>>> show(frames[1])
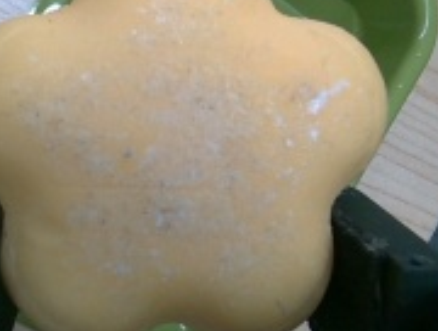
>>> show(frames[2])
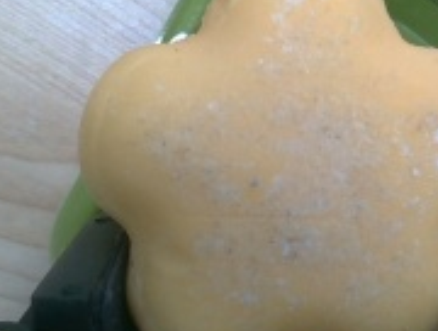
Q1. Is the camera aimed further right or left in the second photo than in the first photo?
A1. left

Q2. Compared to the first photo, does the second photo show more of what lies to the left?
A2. yes

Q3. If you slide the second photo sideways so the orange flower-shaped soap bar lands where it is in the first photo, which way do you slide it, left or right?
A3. left

